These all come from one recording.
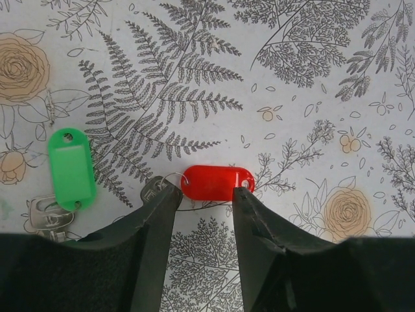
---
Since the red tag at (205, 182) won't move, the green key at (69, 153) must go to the right in the image to meet it.
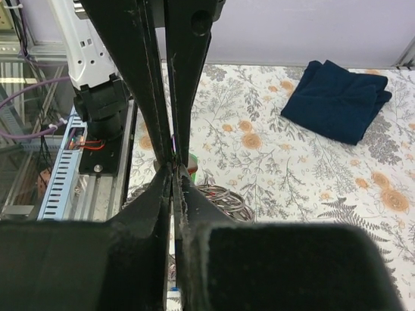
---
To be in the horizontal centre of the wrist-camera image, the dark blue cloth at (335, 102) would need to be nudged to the left.
